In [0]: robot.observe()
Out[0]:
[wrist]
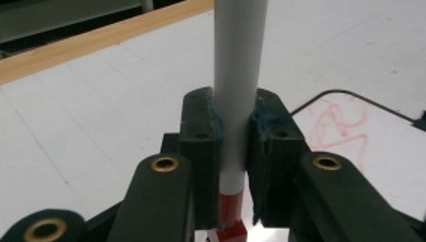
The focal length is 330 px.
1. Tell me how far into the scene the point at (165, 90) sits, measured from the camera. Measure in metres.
The camera is 0.277 meters from the point at (165, 90).
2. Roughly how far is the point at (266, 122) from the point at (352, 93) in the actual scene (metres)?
Roughly 0.197 meters in a straight line.
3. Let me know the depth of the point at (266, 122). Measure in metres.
0.086 meters, roughly.
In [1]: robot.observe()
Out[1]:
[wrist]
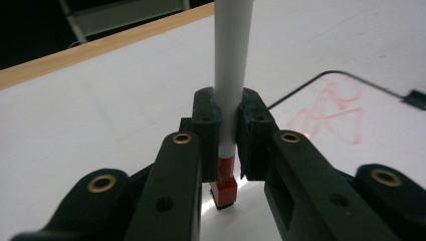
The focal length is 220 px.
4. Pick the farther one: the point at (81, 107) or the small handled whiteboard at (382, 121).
That would be the point at (81, 107).
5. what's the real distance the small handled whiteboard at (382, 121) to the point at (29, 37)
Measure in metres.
Looks like 1.733 meters.
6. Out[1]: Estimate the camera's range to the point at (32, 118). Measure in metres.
Estimated at 0.199 meters.
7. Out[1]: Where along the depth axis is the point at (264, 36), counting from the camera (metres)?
That's 0.284 meters.
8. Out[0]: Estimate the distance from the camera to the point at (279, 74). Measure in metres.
Estimated at 0.291 meters.
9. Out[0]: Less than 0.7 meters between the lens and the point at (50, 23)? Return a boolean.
False
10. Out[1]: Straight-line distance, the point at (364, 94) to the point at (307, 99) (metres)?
It comes to 0.050 meters.
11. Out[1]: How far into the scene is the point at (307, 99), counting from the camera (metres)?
Around 0.189 meters.
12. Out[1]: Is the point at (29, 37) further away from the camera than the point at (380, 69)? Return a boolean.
True
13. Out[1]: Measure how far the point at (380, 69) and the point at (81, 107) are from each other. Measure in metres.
It's about 0.297 meters.
